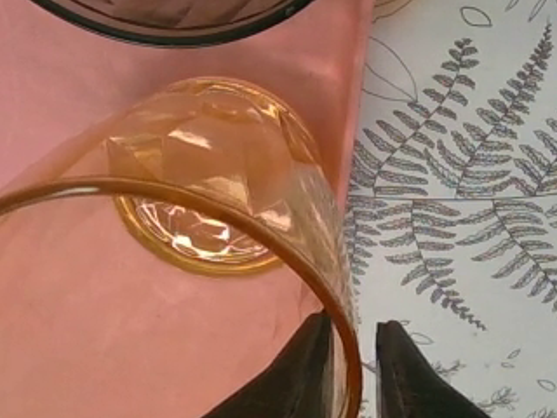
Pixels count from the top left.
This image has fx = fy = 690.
In image terms, is the amber tumbler near x=209, y=248 left of the end effector?
A. Yes
B. No
A
Robot self-check: advance 33 mm in gripper direction; still short of the amber tumbler near x=209, y=248?
A. No
B. Yes
B
